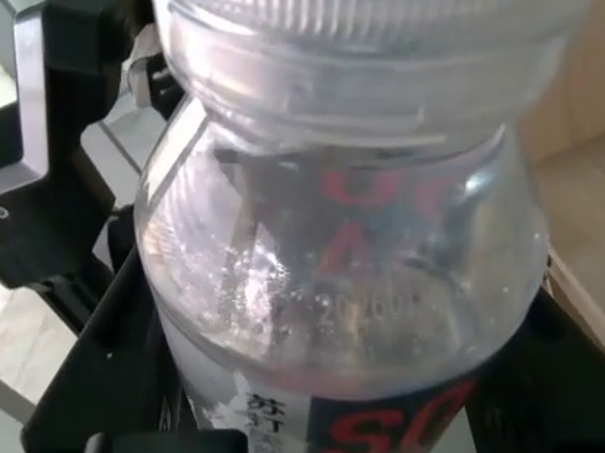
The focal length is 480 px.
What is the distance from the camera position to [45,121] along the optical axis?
0.711 ft

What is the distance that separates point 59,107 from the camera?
8.46 inches

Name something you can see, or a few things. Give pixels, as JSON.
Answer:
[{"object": "clear plastic bottle", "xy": [340, 257]}]

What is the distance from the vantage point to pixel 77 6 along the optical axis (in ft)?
0.604

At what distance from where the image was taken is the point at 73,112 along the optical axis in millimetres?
221

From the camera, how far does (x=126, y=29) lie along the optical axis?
0.197m

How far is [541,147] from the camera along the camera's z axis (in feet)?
2.727

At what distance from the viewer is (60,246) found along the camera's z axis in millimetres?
280

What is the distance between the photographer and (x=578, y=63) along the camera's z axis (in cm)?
74.8
